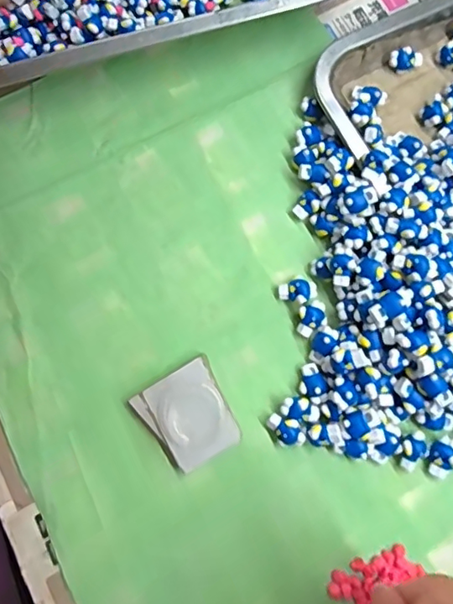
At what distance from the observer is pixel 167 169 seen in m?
0.32

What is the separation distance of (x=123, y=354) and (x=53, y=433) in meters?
0.06

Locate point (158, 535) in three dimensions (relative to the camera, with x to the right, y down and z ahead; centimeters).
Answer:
(-3.9, 12.2, 29.9)

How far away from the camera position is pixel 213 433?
29.3 centimetres

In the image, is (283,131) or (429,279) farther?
(283,131)

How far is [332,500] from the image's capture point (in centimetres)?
30.9

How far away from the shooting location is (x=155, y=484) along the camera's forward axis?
11.80 inches

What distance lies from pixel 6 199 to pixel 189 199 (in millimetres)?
117

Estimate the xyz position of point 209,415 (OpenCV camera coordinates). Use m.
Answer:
(-0.011, 0.059, 0.294)

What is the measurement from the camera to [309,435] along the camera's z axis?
0.30 m

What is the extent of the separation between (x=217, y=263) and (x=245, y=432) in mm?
98

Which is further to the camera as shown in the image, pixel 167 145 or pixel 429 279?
pixel 167 145

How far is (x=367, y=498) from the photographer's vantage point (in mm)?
312

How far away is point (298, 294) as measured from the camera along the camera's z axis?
12.02 inches

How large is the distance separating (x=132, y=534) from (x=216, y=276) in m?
0.15

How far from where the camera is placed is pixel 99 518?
29.7 cm

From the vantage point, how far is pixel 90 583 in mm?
296

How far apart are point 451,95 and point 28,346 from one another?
1.009ft

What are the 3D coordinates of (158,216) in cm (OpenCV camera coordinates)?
(-4.5, -5.7, 31.3)

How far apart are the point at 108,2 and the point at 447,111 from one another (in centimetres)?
23.2
